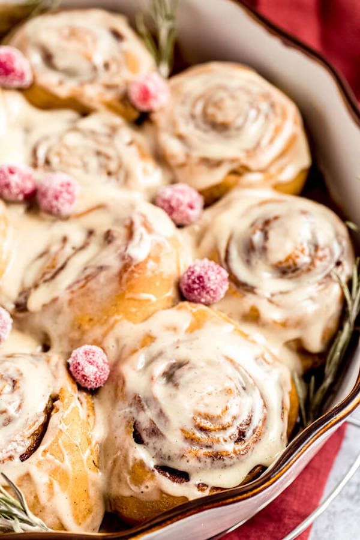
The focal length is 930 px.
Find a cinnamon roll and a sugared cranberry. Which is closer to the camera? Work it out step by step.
Cinnamon roll: at (189, 410), depth ≈ 32.1 cm
Sugared cranberry: at (204, 282), depth ≈ 35.4 cm
Depths: 32.1 < 35.4
Closer: cinnamon roll
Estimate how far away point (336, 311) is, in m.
0.363
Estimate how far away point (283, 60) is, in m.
0.423
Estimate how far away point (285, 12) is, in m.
0.495
